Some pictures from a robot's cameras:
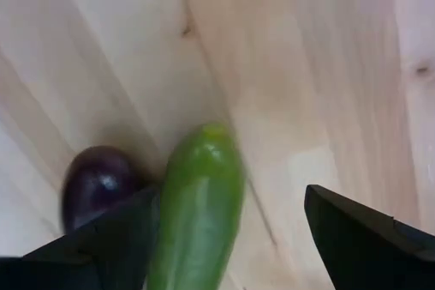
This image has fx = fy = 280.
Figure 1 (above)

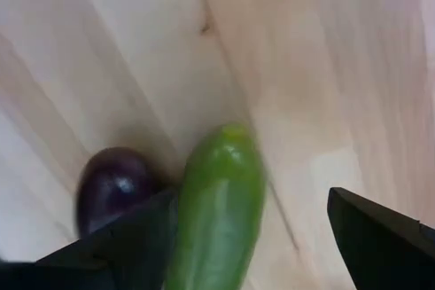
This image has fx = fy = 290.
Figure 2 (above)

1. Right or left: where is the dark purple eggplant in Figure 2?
left
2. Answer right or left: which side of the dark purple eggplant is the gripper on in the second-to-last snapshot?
right
